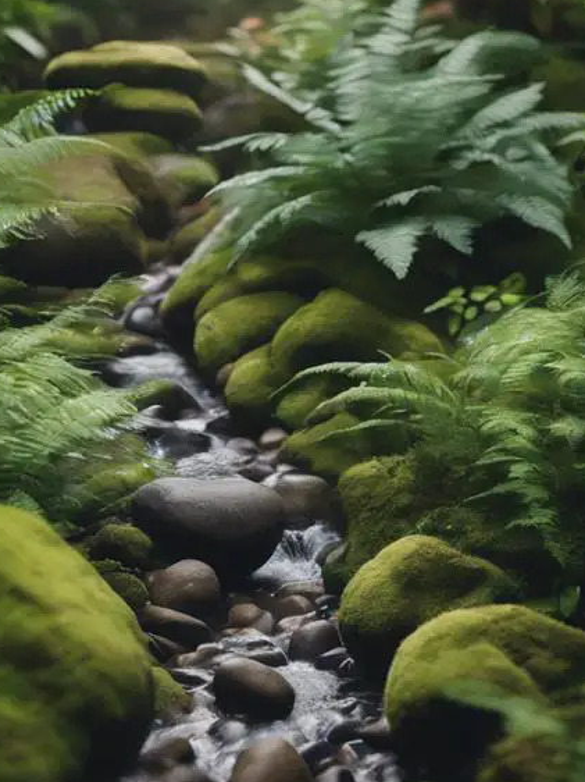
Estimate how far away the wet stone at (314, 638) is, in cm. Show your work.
Opposite edges: (288, 644), (340, 643)
Real size ≈ 19.0 cm
Apparent size = √((340 - 288)² + (644 - 643)²) = 52 px
Focal length ≈ 1110 px
Depth = focal length · real size / apparent size = 1110 · 19.0 / 52 = 405.6 cm
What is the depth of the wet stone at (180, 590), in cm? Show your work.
Opposite edges: (148, 590), (221, 590)
Real size ≈ 27.6 cm
Apparent size = 221 - 148 = 73 px
Depth = focal length · real size / apparent size = 1110 · 27.6 / 73 = 419.7 cm
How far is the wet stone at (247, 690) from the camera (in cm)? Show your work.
Opposite edges: (211, 690), (294, 690)
Real size ≈ 27.5 cm
Apparent size = 294 - 211 = 83 px
Depth = focal length · real size / apparent size = 1110 · 27.5 / 83 = 367.8 cm
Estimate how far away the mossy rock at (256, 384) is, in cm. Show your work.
Opposite edges: (256, 348), (256, 424)
Real size ≈ 36.9 cm
Apparent size = 424 - 348 = 76 px
Depth = focal length · real size / apparent size = 1110 · 36.9 / 76 = 538.9 cm
